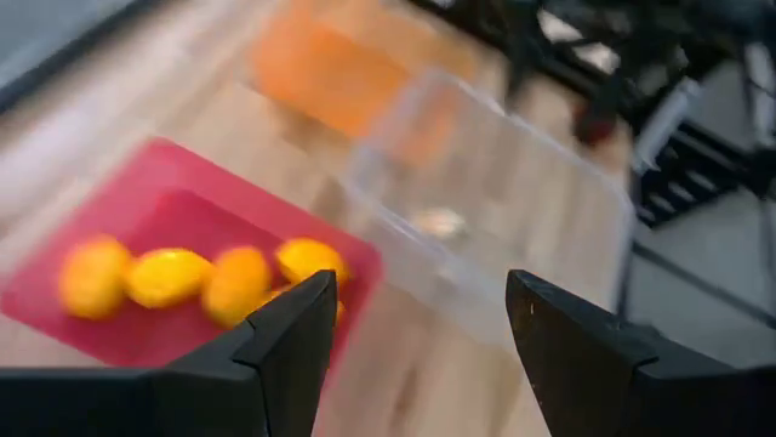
Measured left/right from the fingertips, the lemon at column 98, row 260 sits 257 millimeters to the left.
